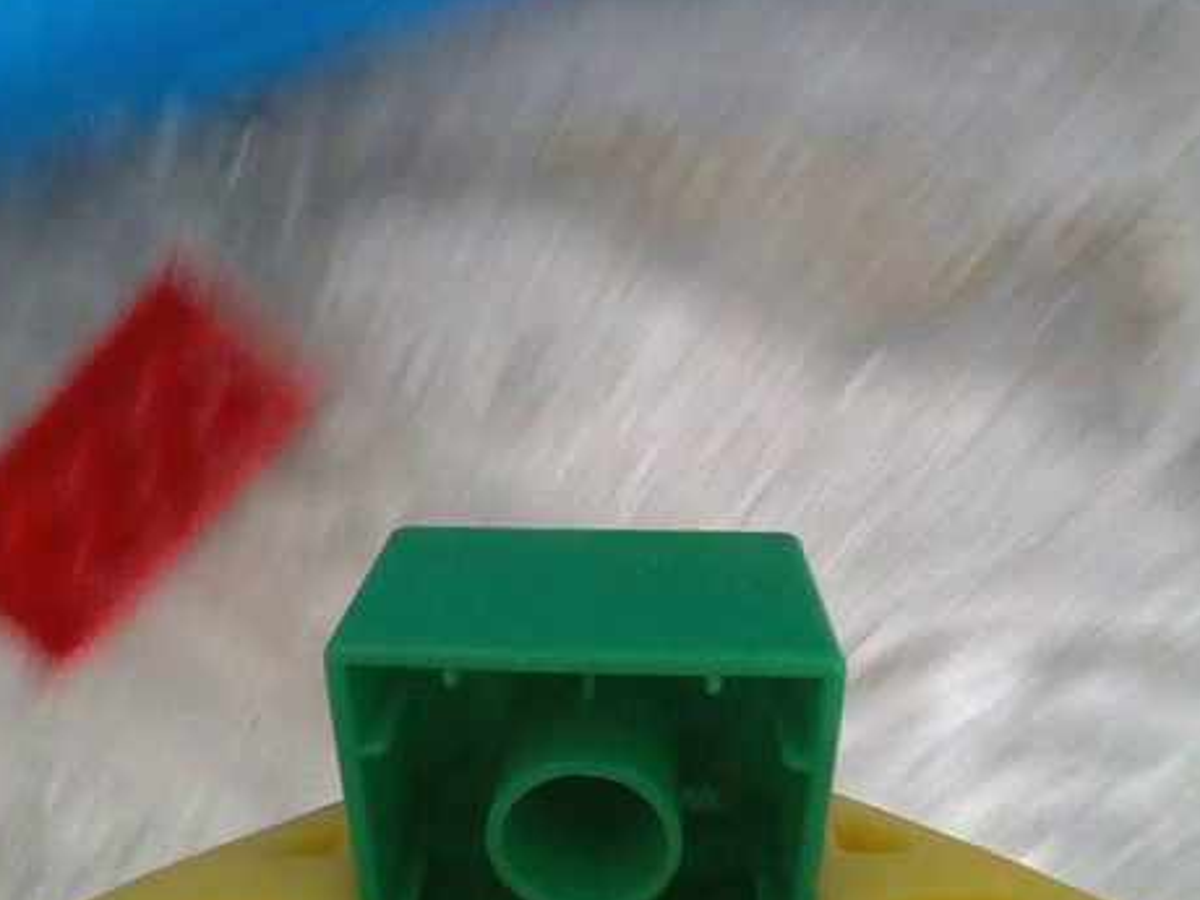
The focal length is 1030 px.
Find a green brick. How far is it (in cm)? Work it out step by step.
Position in the image: (585, 718)
Edge pixels: (350, 812), (825, 812)
Apparent size = 825 - 350 = 475 px
Real size ≈ 3.0 cm
Depth = focal length · real size / apparent size = 1030 · 3.0 / 475 = 6.5 cm
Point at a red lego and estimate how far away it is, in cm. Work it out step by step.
Position in the image: (173, 410)
Edge pixels: (51, 402), (196, 533)
Apparent size = √((196 - 51)² + (533 - 402)²) = 195 px
Real size ≈ 3.1 cm
Depth = focal length · real size / apparent size = 1030 · 3.1 / 195 = 16.4 cm
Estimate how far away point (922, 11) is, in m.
0.201
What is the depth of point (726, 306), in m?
0.198
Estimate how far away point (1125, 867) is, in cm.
20.5
